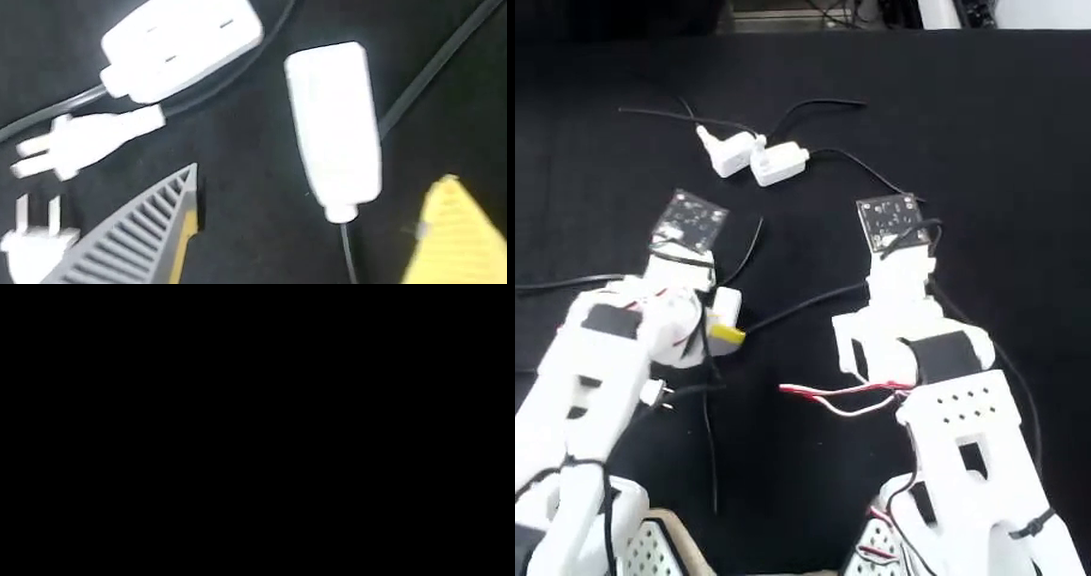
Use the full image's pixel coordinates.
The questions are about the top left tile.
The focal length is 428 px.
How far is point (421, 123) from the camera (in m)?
0.152
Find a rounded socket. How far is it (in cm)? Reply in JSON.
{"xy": [182, 32], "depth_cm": 14.0}
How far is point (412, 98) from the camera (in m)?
0.152
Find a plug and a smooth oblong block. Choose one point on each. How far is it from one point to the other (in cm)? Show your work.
Plug: at (88, 140), depth ≈ 15.2 cm
Smooth oblong block: at (333, 121), depth ≈ 13.6 cm
Gap across the image ≈ 8.3 cm
Depth gap = 15.2 - 13.6 = 1.6 cm
Total distance = √(gap across the image² + depth gap²) = √(8.3² + 1.6²) = 8.5 cm
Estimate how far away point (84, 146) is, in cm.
15.1
